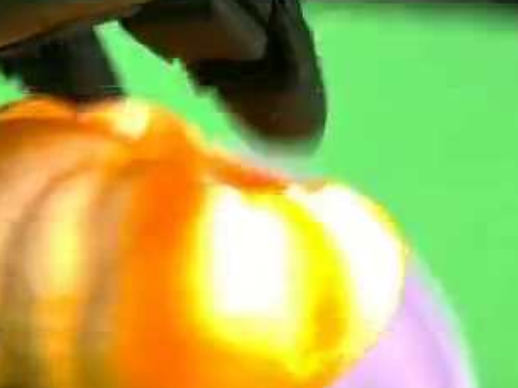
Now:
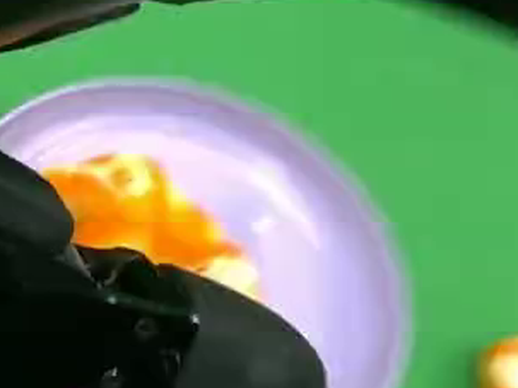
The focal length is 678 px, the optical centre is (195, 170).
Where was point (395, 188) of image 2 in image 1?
[464, 236]
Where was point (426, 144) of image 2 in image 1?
[506, 174]
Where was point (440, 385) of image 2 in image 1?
out of view
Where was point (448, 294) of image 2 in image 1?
out of view
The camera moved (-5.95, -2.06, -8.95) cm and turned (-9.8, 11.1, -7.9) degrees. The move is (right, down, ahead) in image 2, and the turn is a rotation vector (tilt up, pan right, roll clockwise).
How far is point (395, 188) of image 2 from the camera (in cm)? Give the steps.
Match in image 1: (464, 236)
Lens distortion: small
With the camera's turn undone = (464, 236) rotated by (9.8, -11.1, 7.9) degrees = (317, 145)
Shift in x = 317 - 395 = -78 px
Pixels from centre = 317 - 195 = 122 px
Depth = (focal length * move right - pixels from centre * move ahead) / shift = (678 * (-5.95) - 122 * (-8.95)) / (-78) = (-4034.1 - (-1091.9)) / (-78) = -2942.2 / (-78) = 37.7 cm
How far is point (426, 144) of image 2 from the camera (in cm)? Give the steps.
Match in image 1: (506, 174)
Lens distortion: small
With the camera's turn undone = (506, 174) rotated by (9.8, -11.1, 7.9) degrees = (365, 92)
Shift in x = 365 - 426 = -61 px
Pixels from centre = 365 - 195 = 170 px
Depth = (focal length * move right - pixels from centre * move ahead) / shift = (678 * (-5.95) - 170 * (-8.95)) / (-61) = (-4034.1 - (-1521.5)) / (-61) = -2512.6 / (-61) = 41.2 cm
